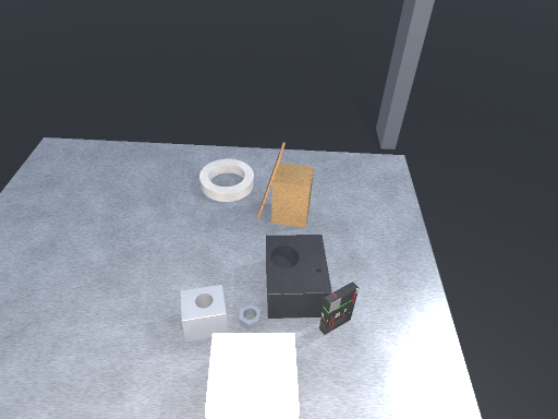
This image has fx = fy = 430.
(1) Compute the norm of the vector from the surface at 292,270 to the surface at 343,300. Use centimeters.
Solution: 9.5 cm
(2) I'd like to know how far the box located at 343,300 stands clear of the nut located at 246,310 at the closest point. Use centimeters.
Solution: 9.2 cm
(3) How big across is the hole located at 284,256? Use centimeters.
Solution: 4.7 cm
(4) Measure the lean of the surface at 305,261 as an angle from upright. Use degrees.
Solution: 89 degrees
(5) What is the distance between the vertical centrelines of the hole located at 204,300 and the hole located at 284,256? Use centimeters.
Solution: 14.4 cm
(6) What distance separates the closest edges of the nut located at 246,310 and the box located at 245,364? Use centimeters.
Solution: 4.7 cm
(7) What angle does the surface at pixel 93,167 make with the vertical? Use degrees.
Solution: 90 degrees
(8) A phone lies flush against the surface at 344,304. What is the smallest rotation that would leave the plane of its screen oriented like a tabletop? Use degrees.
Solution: 90 degrees
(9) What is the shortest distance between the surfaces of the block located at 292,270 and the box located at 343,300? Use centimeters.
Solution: 1.0 cm
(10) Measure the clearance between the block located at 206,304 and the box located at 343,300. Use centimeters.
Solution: 14.0 cm
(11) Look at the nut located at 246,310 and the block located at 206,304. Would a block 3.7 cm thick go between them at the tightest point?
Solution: No
